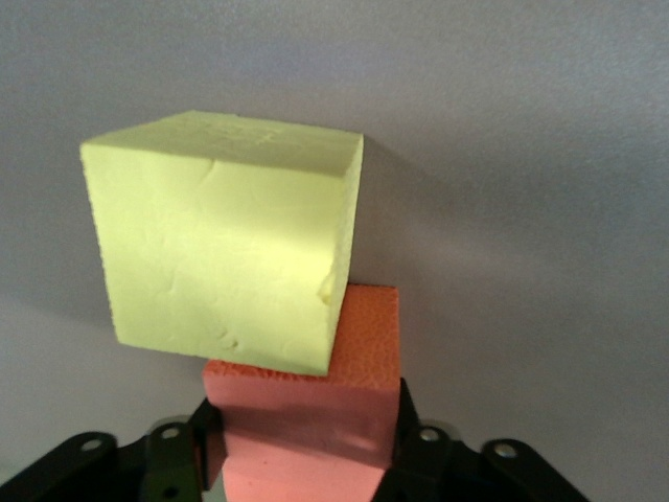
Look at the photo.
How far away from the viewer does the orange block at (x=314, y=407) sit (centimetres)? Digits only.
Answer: 11.7
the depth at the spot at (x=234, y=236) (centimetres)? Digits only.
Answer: 9.7
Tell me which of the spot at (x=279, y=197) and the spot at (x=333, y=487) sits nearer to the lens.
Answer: spot at (x=279, y=197)
